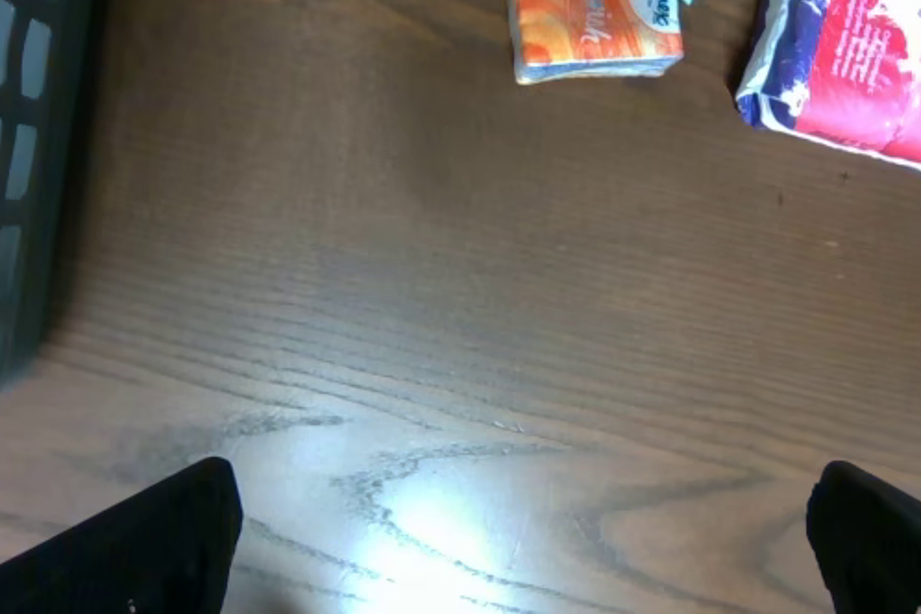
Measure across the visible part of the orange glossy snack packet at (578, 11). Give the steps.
Real span: about 7.3 cm
Edge pixels: (509, 16), (677, 6)
Apparent span = sqrt((677 - 509)^2 + (16 - 6)^2) = 168 px
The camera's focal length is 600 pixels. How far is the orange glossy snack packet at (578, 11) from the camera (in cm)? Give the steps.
Distance = focal length * real span / apparent span = 600 * 7.3 / 168 = 26.1 cm
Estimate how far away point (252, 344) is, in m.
0.28
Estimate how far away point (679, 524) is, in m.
0.32
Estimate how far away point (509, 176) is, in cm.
28.8
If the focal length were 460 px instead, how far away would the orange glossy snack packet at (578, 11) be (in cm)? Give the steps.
Distance = focal length * real span / apparent span = 460 * 7.3 / 168 = 20.0 cm
